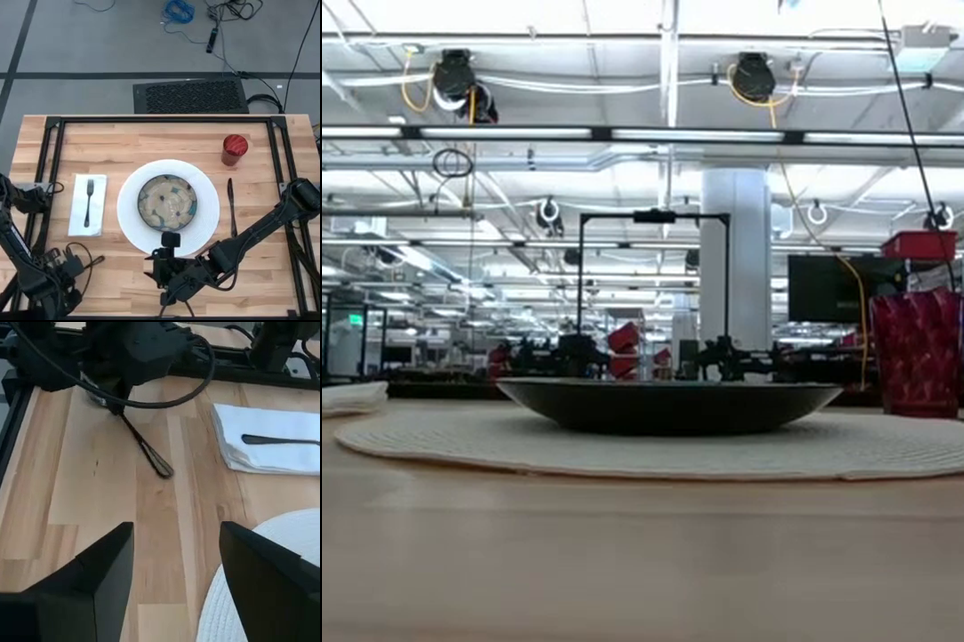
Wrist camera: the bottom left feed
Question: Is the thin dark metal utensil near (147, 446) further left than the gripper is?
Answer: Yep.

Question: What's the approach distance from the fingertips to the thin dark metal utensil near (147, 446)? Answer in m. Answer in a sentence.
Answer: Projected onto the approach axis, the distance from the fingertips to the thin dark metal utensil near (147, 446) comes to 0.26m.

